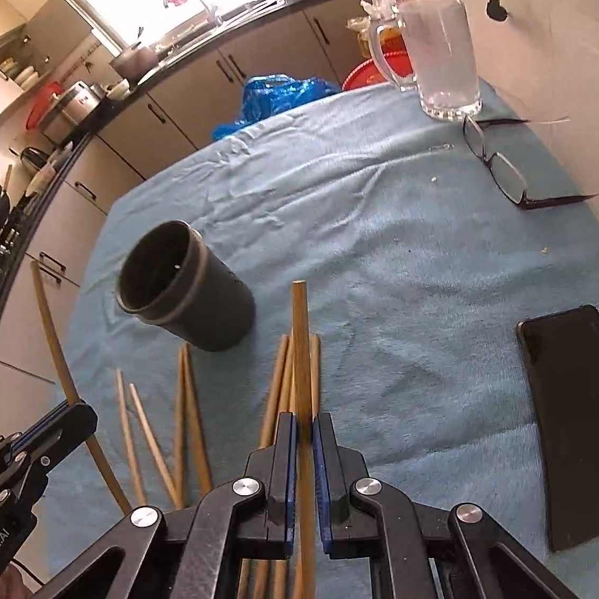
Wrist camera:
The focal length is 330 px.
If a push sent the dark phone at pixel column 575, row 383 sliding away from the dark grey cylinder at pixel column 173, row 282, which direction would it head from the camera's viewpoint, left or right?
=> right
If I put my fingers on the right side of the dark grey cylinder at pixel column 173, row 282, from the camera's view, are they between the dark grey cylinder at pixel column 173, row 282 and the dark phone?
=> yes
